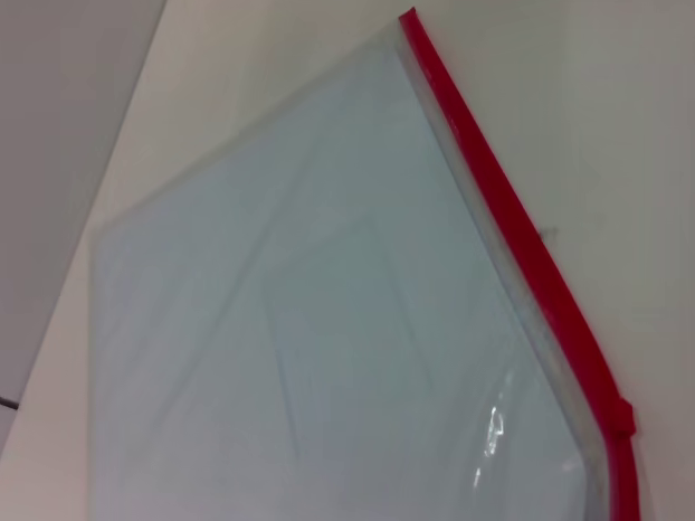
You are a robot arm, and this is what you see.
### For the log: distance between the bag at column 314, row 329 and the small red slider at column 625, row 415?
14.4cm or so.

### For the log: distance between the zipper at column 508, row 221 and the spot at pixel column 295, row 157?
14.5cm or so.

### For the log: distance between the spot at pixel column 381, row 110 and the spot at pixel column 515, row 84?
7.5cm or so.

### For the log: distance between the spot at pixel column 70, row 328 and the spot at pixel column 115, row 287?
4.5cm or so.

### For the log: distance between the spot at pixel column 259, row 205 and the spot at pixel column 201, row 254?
4.7cm or so.

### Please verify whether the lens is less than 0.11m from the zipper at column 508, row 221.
No.

